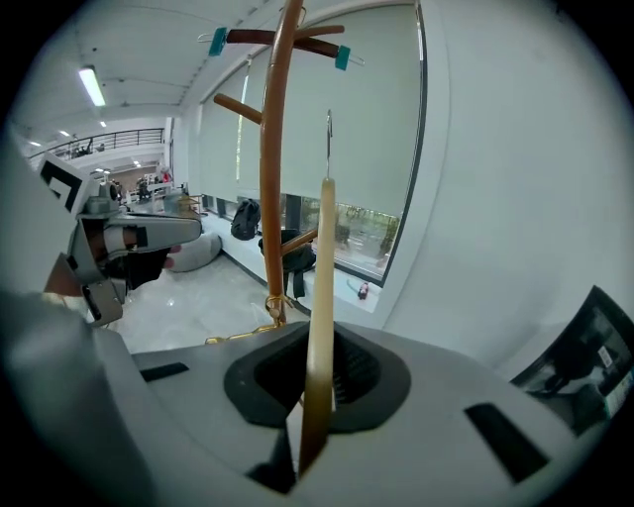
> Estimate depth: the spot at [363, 239].
Around 1161 mm.
> Estimate depth: the spot at [230, 170].
Around 1595 mm.
> Estimate depth: the spot at [380, 215].
Around 1016 mm.
> Estimate depth: the spot at [247, 129].
Around 1225 mm.
> Estimate depth: the spot at [239, 301].
Around 1262 mm.
> Estimate depth: the spot at [198, 297].
Around 1199 mm.
> How much distance separates the camera from the spot at [388, 275]?
It's 712 mm away.
